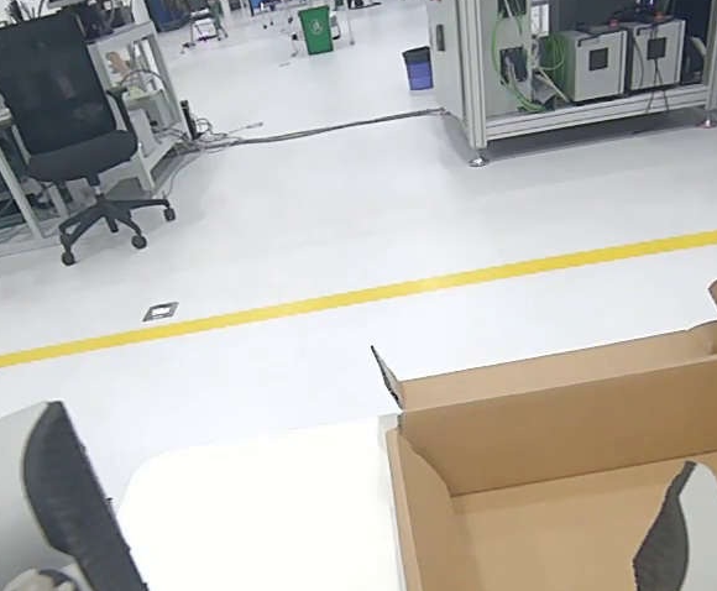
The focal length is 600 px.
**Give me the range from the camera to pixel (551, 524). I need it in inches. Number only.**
13.7

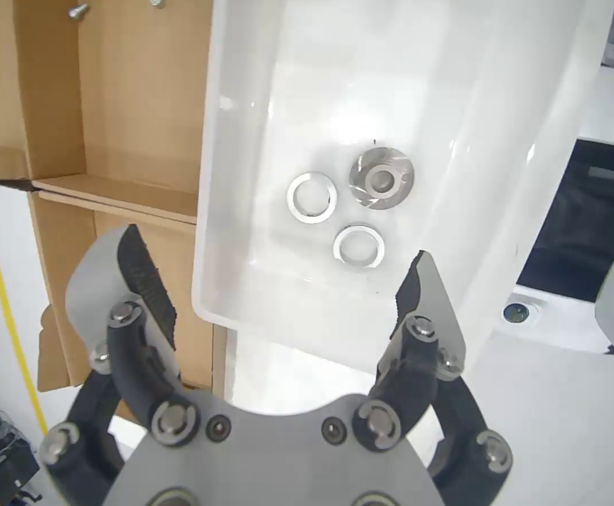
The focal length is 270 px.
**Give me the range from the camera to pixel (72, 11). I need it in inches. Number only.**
9.0

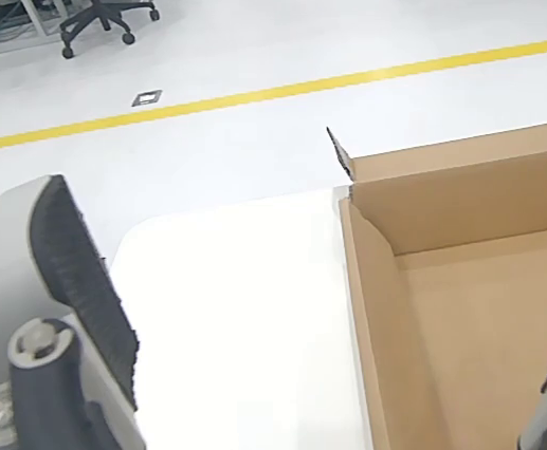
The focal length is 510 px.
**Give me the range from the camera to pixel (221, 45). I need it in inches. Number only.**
102.3

